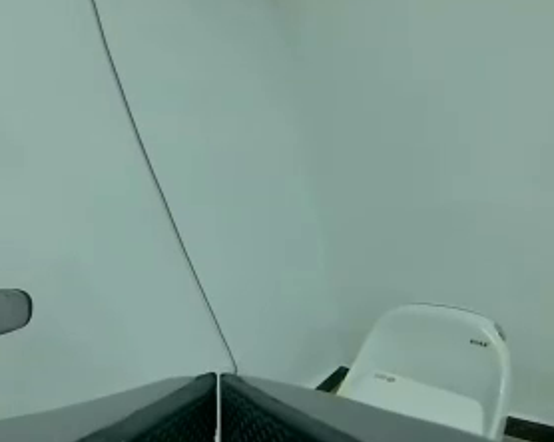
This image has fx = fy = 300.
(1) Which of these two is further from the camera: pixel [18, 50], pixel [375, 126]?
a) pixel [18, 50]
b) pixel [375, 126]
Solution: b) pixel [375, 126]
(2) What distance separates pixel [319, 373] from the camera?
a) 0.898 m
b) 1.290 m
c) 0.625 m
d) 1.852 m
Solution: b) 1.290 m
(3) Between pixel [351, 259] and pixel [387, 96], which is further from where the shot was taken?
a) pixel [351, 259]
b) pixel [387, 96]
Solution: a) pixel [351, 259]
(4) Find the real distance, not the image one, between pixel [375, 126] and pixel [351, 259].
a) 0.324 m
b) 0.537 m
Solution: b) 0.537 m
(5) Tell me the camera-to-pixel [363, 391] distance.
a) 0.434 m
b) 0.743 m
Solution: b) 0.743 m
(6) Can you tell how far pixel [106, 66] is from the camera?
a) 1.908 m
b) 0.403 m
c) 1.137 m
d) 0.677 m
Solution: d) 0.677 m
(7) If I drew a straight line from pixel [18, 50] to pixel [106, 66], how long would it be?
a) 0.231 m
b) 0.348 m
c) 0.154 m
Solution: a) 0.231 m
